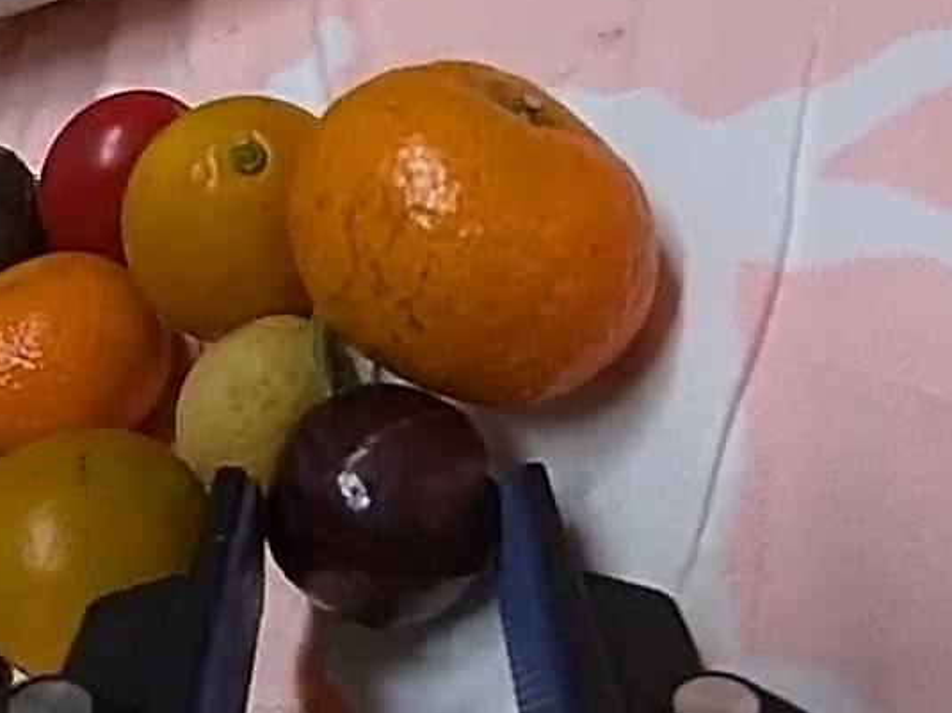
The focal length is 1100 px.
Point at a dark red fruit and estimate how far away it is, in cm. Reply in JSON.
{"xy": [383, 504], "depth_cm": 11.5}
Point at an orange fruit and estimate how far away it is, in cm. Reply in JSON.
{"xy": [472, 239], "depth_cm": 11.5}
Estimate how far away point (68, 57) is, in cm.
24.1
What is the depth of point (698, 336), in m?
0.133
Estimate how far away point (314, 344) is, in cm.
14.0
